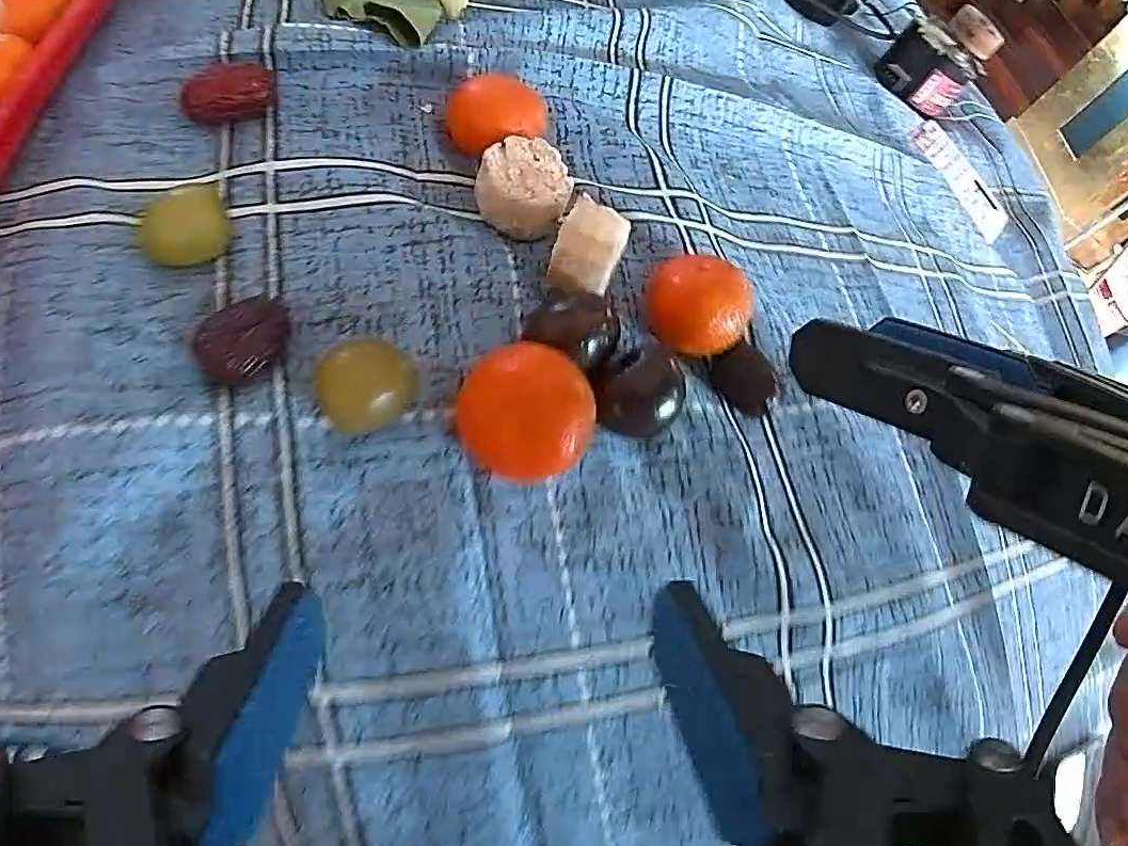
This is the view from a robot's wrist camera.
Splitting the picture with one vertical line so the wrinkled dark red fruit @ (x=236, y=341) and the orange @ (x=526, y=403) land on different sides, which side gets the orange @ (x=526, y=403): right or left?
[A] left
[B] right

B

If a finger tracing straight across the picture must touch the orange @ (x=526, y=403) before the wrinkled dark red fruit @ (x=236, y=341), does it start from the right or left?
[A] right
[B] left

A

